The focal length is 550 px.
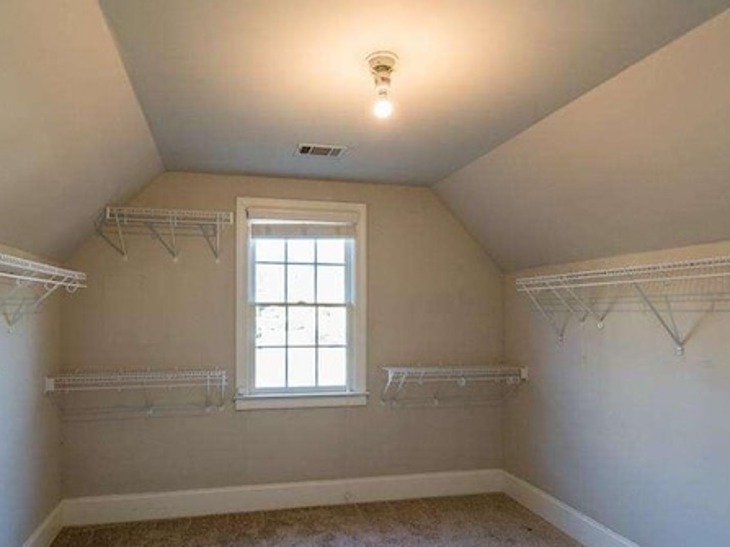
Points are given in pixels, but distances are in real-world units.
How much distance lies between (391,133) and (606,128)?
1.05 metres

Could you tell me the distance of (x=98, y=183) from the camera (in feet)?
9.27

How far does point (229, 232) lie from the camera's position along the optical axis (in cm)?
371

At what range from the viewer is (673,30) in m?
1.76

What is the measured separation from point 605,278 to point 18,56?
9.47ft

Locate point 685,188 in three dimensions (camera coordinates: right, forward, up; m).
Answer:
(1.35, 2.33, 0.36)

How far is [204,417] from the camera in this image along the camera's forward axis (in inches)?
143

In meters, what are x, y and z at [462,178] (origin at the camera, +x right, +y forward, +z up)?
(0.64, 3.58, 0.62)

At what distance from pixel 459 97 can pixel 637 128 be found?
0.73 meters

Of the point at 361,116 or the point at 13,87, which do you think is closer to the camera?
the point at 13,87

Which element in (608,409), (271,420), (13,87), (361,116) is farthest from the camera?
(271,420)

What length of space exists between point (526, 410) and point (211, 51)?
311 centimetres

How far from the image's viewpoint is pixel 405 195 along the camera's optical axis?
13.3 ft

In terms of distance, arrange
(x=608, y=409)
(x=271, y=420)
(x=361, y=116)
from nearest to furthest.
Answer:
(x=361, y=116), (x=608, y=409), (x=271, y=420)

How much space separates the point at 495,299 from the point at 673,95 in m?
2.37

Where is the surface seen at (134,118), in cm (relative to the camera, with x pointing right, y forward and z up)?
(-107, 253, 72)

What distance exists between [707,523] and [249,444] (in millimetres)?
2619

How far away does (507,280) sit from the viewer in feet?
13.8

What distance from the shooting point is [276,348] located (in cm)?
383

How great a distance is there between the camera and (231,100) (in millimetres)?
2425

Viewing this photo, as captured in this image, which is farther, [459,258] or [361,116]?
[459,258]

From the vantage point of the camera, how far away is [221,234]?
3.69m

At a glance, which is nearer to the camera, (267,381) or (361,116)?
(361,116)
